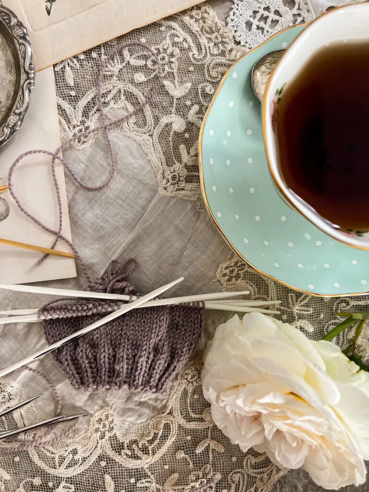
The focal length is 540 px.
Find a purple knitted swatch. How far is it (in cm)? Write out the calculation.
Position in the image: (123, 339)
Endpoints: (45, 336), (197, 342)
Span in the image = sqrt((197 - 45)^2 + (342 - 336)^2) = 152 px
Actual span ≈ 8.3 cm
Depth = focal length * actual span / span in the image = 540 * 8.3 / 152 = 29.5 cm
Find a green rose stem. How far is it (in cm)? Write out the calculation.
Position in the image: (339, 328)
Endpoints: (322, 339), (353, 318)
Span in the image = sqrt((353 - 322)^2 + (339 - 318)^2) = 37 px
Actual span ≈ 1.9 cm
Depth = focal length * actual span / span in the image = 540 * 1.9 / 37 = 27.7 cm
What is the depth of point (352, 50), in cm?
23.9
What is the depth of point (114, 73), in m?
0.303
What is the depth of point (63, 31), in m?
0.302
